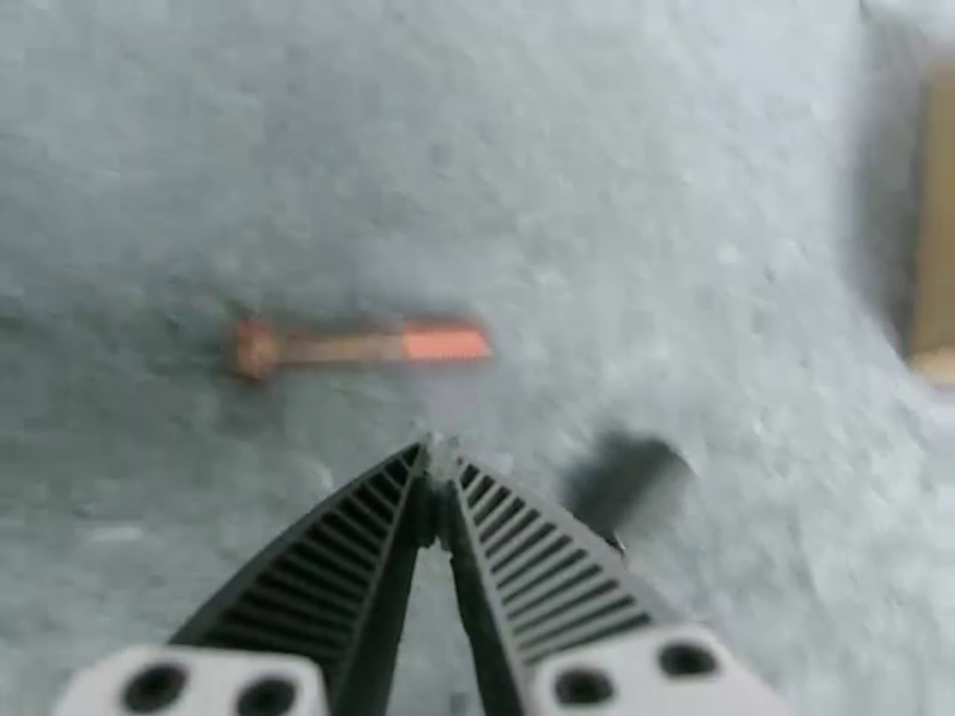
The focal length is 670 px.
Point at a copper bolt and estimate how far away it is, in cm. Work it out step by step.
Location: (263, 351)
Opposite edges: (233, 350), (490, 352)
Size in the image = sqrt((490 - 233)**2 + (352 - 350)**2) = 257 px
Physical size ~ 7.2 cm
Depth = focal length * physical size / size in the image = 670 * 7.2 / 257 = 18.8 cm
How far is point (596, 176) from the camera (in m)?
0.236
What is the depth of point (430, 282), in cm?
20.7
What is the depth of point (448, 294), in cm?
20.7
